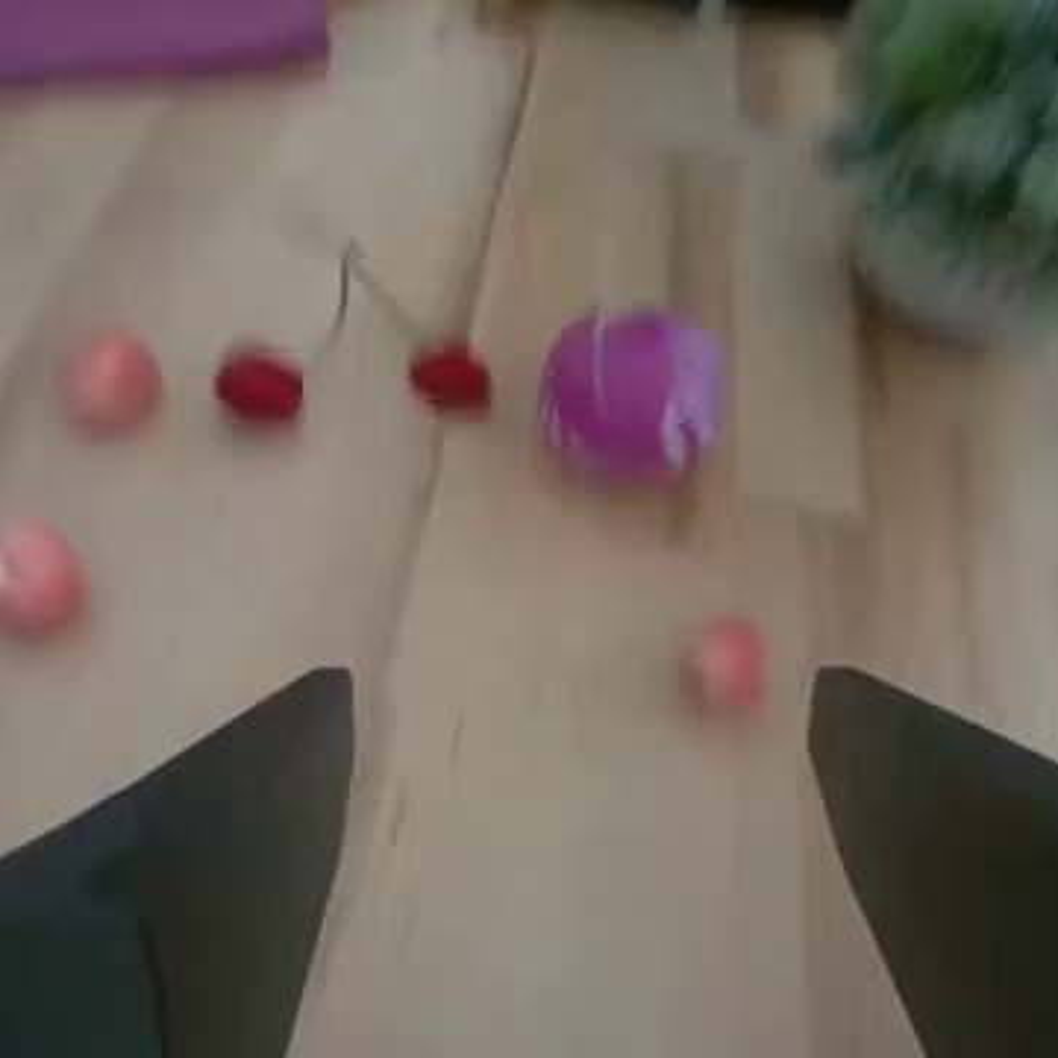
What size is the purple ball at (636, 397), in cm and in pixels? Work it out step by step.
Real span: about 5.4 cm
Edge pixels: (538, 393), (723, 402)
Apparent span = sqrt((723 - 538)^2 + (402 - 393)^2) = 185 px
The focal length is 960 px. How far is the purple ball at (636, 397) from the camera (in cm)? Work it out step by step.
Distance = focal length * real span / apparent span = 960 * 5.4 / 185 = 28.0 cm
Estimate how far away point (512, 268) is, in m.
0.348
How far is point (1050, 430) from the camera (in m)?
0.334
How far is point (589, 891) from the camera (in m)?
0.228
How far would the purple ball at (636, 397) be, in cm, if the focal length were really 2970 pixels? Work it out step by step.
Distance = focal length * real span / apparent span = 2970 * 5.4 / 185 = 86.7 cm
